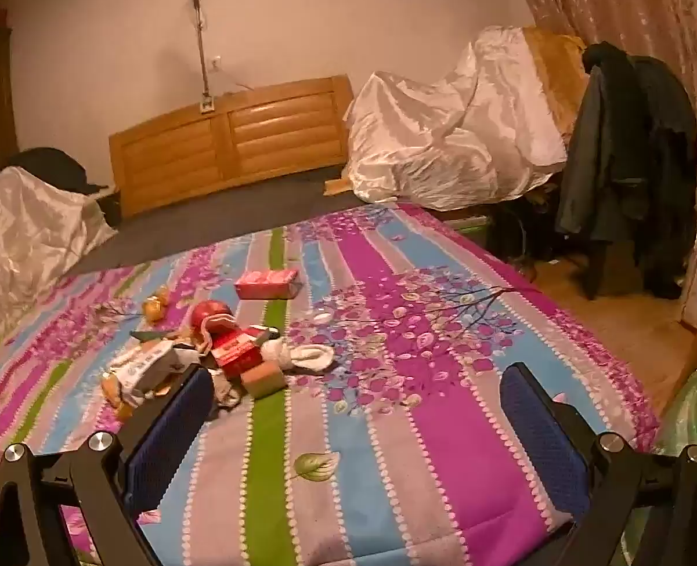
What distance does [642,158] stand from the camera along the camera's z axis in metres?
0.854

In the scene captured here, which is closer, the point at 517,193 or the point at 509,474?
the point at 509,474

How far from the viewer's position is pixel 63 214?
4.427 feet

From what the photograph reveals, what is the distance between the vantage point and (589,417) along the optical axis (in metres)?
0.295

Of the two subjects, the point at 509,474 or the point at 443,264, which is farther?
the point at 443,264

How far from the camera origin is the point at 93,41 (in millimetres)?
1438

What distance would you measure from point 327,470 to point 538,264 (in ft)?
5.503

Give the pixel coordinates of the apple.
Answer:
(208,312)

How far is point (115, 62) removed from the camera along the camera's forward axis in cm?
154.7

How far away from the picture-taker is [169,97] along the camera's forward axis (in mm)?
1725

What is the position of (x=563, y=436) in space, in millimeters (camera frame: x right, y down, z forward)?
(52, 38, 69)

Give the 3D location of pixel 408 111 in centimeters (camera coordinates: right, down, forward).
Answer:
(27.7, -79.0, 149.1)

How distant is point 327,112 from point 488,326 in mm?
1773

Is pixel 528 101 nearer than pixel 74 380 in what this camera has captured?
No

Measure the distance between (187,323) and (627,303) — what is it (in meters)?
1.639

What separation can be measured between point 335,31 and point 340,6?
17.7cm

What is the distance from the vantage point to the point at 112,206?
1755 mm

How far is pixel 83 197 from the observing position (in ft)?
4.704
